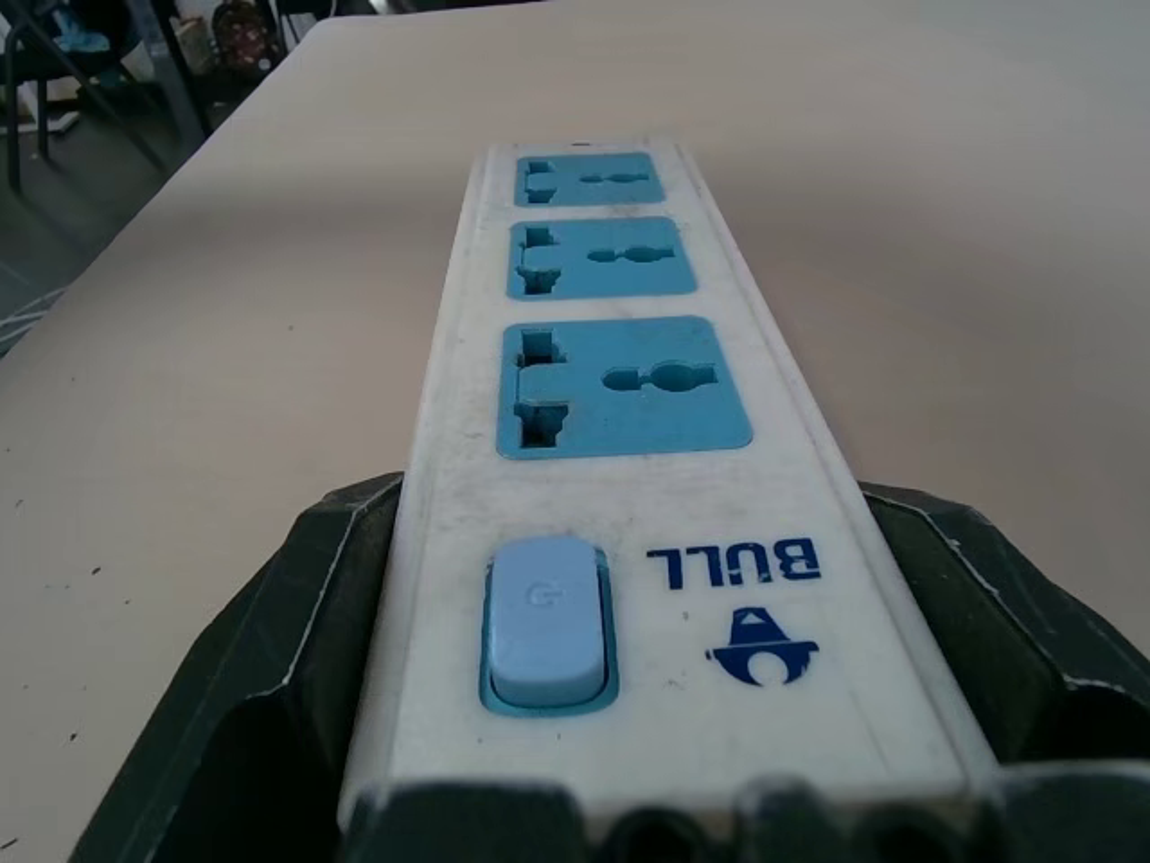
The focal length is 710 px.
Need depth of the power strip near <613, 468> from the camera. 8.6 cm
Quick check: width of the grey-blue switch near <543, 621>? 1.1 cm
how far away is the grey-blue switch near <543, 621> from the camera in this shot 6.7 cm
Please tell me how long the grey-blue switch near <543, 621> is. 1.7 cm
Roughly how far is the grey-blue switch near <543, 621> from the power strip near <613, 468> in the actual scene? 2.5 cm
